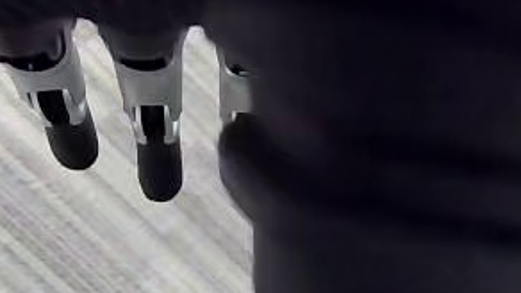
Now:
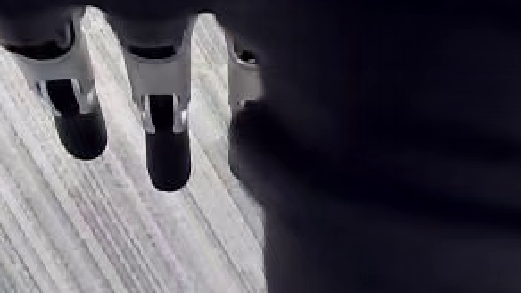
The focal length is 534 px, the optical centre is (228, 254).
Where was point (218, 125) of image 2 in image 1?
[107, 101]
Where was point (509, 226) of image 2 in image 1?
on the gripper
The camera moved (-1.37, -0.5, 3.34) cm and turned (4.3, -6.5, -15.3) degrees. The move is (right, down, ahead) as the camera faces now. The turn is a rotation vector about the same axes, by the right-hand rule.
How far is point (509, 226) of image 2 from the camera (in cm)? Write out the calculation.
In image 1: it moves with the camera, so can't triangulate
Estimated depth ≈ 4.4 cm
